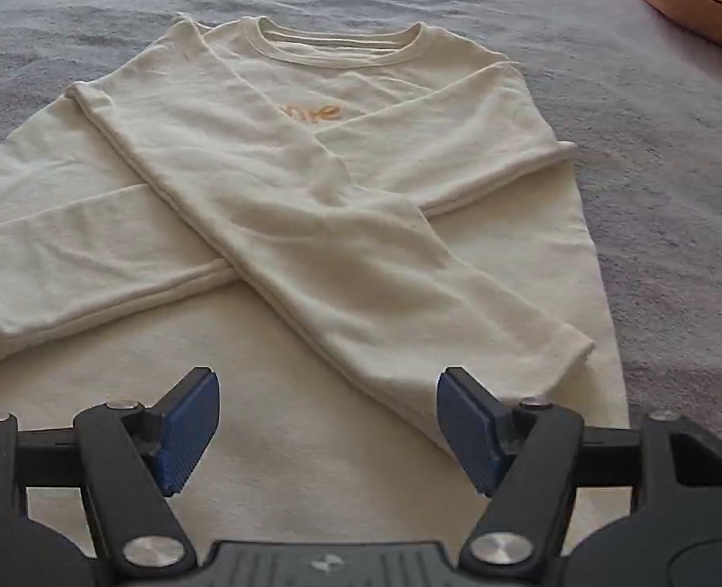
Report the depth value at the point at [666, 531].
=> 58 mm.
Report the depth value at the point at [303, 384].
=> 212 mm.
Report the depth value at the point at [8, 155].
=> 304 mm.
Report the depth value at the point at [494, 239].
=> 283 mm.
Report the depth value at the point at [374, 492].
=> 184 mm.
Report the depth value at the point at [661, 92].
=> 457 mm.
